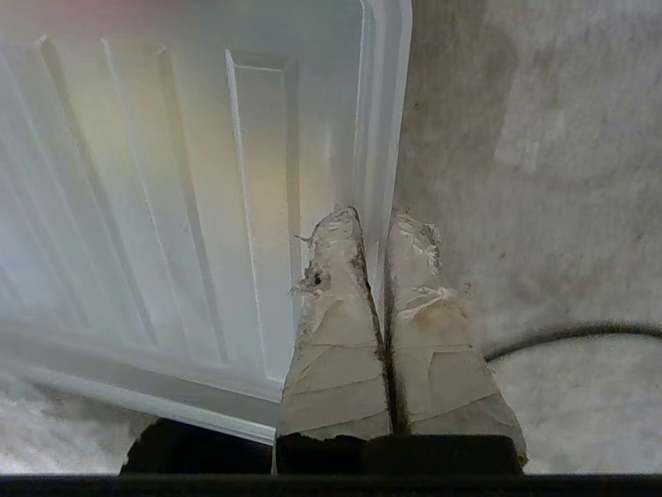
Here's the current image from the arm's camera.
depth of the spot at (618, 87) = 7.2 inches.
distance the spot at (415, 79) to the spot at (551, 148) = 2.8 inches.
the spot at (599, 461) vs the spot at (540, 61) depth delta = 7.1 inches.
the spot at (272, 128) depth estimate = 7.7 inches.
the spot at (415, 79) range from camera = 7.9 inches.
